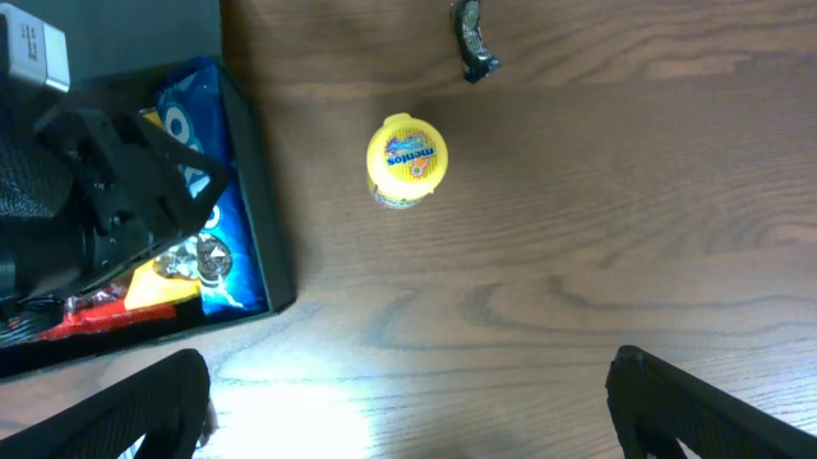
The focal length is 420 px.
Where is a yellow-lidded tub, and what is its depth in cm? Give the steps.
Location: (406, 158)
Edges: (368, 161), (447, 161)
Apparent size = 447 - 368 = 79 px
Real size ≈ 5.5 cm
Depth = focal length * real size / apparent size = 420 * 5.5 / 79 = 29.2 cm
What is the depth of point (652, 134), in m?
0.402
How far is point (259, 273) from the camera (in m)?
0.280
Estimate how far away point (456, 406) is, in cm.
36.3
